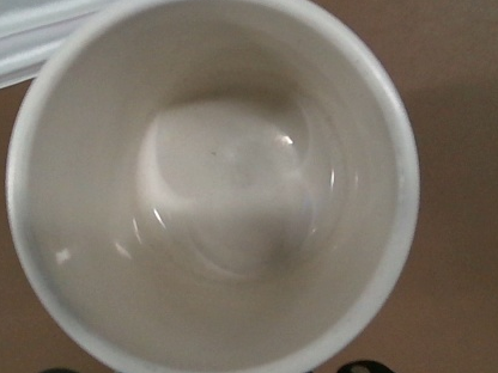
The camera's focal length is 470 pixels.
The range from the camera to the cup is 0.185 m.
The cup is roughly 0.092 m across.
